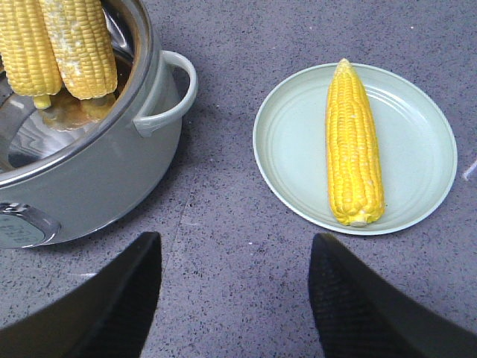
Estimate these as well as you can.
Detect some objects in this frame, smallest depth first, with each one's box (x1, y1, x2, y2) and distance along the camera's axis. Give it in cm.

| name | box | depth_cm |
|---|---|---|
| gray metal pot | [0, 0, 198, 248] | 26.3 |
| yellow corn cob | [326, 59, 385, 227] | 32.0 |
| yellow corn cob | [40, 0, 117, 99] | 32.1 |
| yellow corn cob | [0, 0, 62, 108] | 33.0 |
| light green plate | [253, 63, 457, 235] | 37.8 |

